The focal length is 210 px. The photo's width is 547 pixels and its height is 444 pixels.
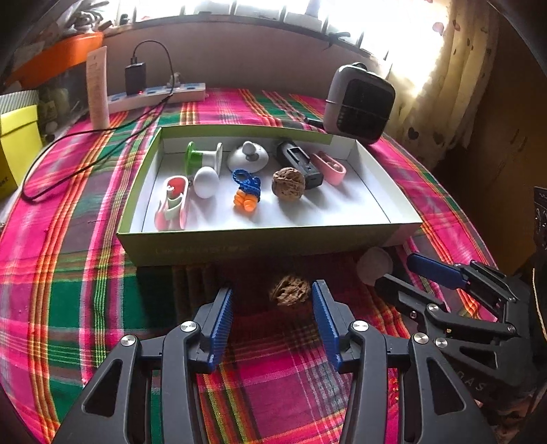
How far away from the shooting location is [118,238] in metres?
0.096

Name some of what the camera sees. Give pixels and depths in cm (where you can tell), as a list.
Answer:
- black case (301,162): 20.3 cm
- walnut (288,182): 17.0 cm
- ball (374,265): 14.7 cm
- power strip (157,97): 29.8 cm
- shallow green-and-white box (260,244): 12.9 cm
- pink tube (97,92)

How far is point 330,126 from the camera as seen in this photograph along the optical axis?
307 mm

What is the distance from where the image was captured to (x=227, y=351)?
0.344ft

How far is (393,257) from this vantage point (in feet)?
0.581

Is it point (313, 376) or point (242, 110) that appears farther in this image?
point (242, 110)

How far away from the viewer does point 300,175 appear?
0.575ft

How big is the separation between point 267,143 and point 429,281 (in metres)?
0.232

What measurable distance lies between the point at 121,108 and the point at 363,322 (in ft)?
1.587

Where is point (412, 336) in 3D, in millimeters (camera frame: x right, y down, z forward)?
(57, 43, 64)

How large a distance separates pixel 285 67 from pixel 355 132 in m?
0.365

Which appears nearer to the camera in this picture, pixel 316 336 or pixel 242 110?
pixel 316 336

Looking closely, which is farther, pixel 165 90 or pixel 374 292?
pixel 165 90

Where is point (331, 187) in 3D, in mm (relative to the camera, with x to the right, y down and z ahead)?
(63, -49, 219)

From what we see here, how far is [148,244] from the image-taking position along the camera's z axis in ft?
0.346

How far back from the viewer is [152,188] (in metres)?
0.167

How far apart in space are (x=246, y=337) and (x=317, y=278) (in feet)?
0.214

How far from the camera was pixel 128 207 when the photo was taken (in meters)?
0.111
